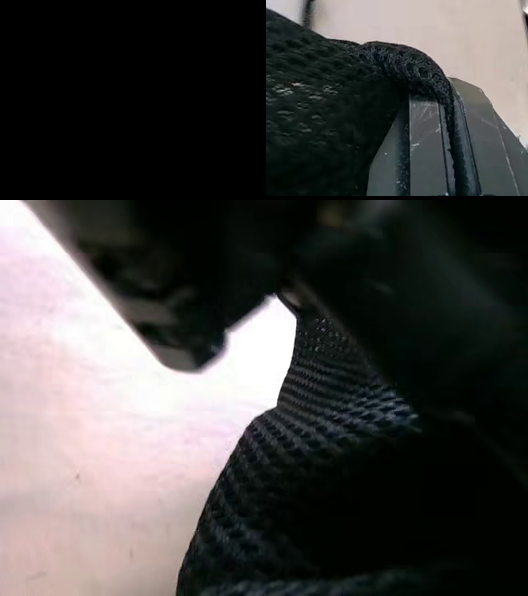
How far away does the spot at (332, 144) sit from the point where this was shot? Round it.
Answer:
~3 inches
Ranking the spot at (384, 94) and the spot at (410, 128) by distance from the camera, which comes out farther?
Answer:
the spot at (384, 94)
When you look at this photo, can you tell me which of the two, the spot at (293, 114) or the spot at (332, 5), is positioned farther away from the camera that took it?
Answer:
the spot at (332, 5)
